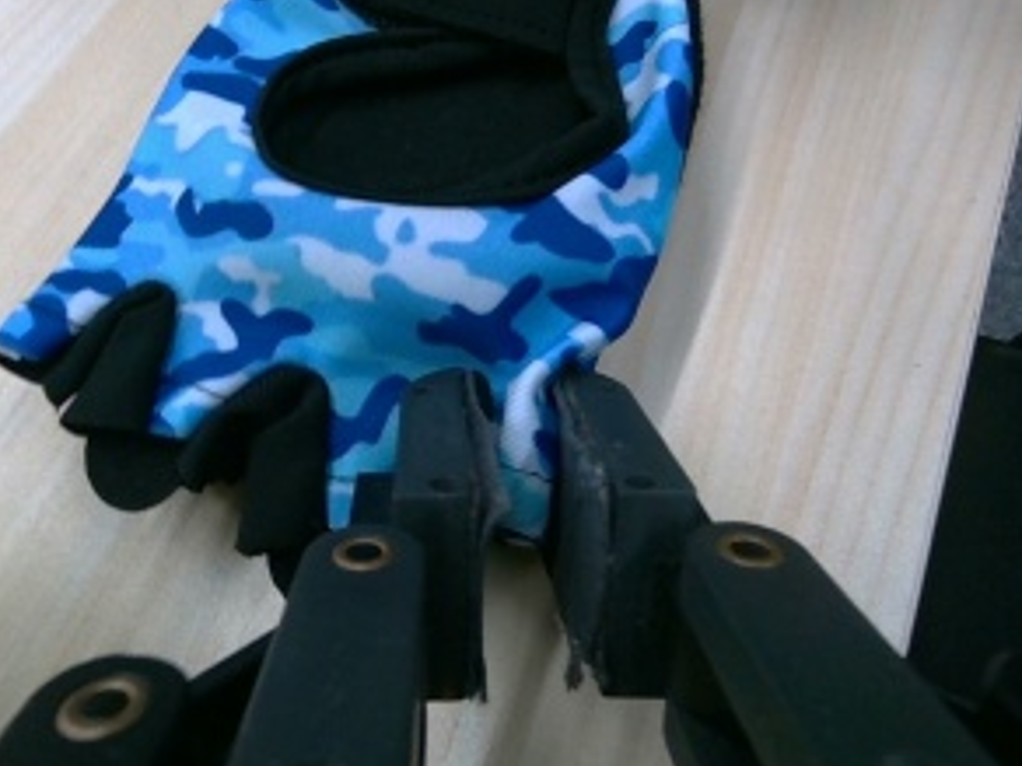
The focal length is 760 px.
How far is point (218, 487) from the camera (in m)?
0.12
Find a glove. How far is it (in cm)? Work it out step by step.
Location: (383, 218)
Endpoints: (71, 255), (656, 255)
Apparent size = 656 - 71 = 585 px
Physical size ≈ 7.4 cm
Distance = focal length × physical size / apparent size = 760 × 7.4 / 585 = 9.6 cm
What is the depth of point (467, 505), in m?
0.07
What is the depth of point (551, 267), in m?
0.09
